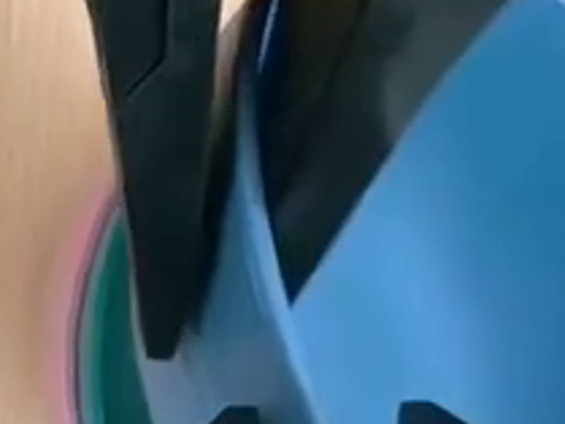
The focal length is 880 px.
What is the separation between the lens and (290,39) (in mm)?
108

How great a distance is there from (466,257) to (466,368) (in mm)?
26

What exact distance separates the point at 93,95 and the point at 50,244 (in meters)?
0.045

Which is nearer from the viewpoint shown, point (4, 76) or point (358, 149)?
point (358, 149)

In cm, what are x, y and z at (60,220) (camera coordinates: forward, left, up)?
(25.0, 6.5, -0.3)

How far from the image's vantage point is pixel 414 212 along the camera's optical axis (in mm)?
202

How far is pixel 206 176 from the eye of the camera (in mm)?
101

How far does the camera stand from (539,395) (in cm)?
20.0

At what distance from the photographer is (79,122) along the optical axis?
0.829 ft

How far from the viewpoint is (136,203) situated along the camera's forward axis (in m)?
0.100

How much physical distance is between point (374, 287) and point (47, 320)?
4.08 inches

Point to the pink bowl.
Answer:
[90,325]

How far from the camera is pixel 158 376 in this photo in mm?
127

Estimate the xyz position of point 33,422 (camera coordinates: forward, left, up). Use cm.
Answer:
(24.8, 7.3, -6.2)

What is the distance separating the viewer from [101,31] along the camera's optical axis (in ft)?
0.295

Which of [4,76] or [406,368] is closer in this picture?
[406,368]
